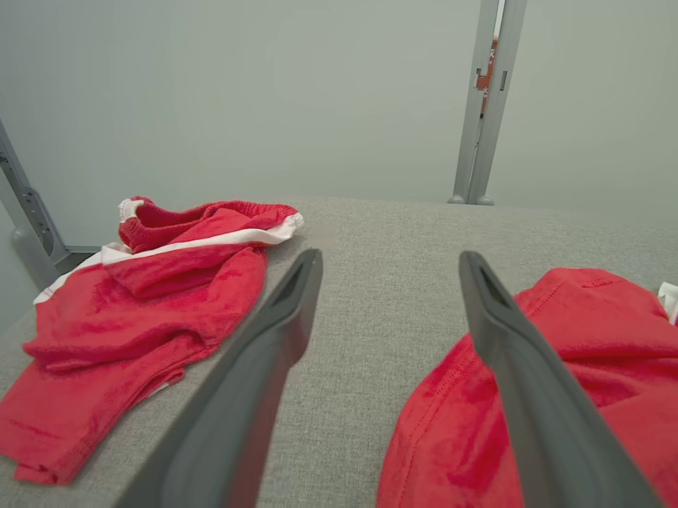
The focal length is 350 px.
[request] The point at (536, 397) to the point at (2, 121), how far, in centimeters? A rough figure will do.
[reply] 106 cm
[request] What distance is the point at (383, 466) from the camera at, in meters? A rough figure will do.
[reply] 0.17 m
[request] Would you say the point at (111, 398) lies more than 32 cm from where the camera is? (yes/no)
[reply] no
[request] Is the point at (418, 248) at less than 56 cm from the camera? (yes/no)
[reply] yes
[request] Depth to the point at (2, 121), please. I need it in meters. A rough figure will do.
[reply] 0.76 m
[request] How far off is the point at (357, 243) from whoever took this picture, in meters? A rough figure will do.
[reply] 0.34 m
